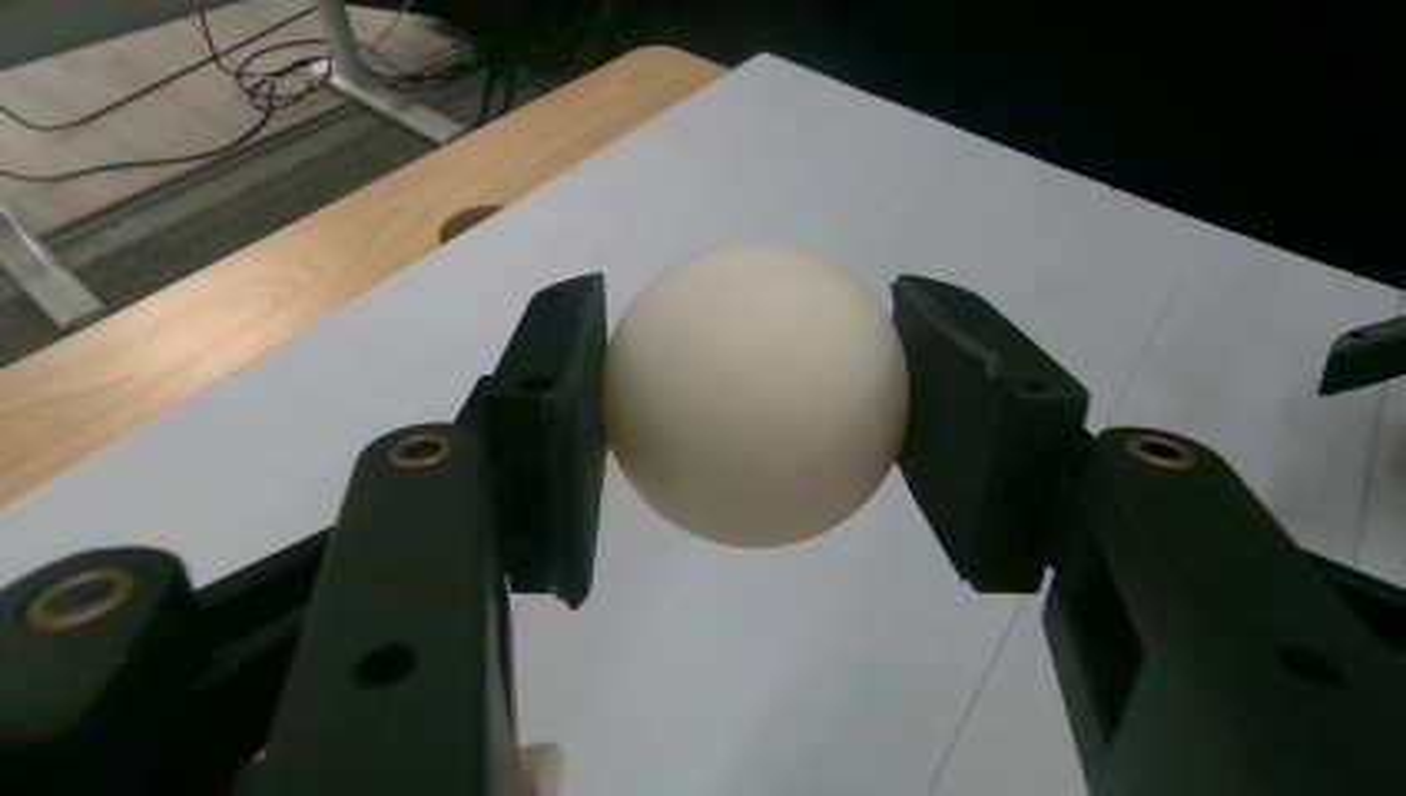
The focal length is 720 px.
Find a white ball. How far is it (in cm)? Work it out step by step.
Position in the image: (754, 399)
Opposite edges: (605, 396), (906, 396)
Apparent span = 906 − 605 = 301 px
Physical span ≈ 4.3 cm
Distance = focal length × physical span / apparent span = 720 × 4.3 / 301 = 10.3 cm
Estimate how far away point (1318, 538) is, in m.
0.272
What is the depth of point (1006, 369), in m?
0.083
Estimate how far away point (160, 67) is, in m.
1.822
